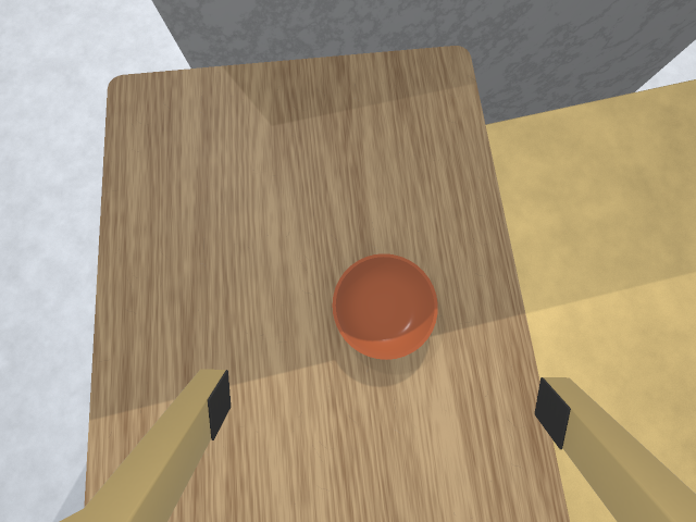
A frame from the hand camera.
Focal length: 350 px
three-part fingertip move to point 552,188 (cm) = right by 19, up by 5 and forward by 27
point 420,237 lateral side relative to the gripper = right
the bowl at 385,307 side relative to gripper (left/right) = right
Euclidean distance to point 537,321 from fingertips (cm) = 28
